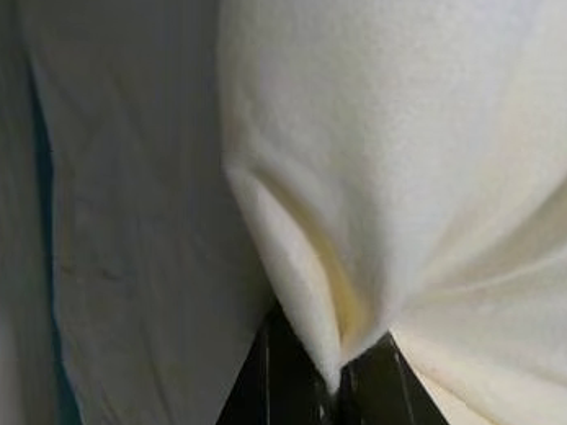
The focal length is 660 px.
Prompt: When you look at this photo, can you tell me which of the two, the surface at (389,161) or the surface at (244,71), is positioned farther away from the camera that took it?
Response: surface at (389,161)

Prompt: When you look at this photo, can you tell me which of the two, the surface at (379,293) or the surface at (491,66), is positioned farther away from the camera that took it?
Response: surface at (379,293)

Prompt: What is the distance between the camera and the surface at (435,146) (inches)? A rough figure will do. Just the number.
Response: 3

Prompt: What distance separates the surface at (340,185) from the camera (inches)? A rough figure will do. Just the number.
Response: 3

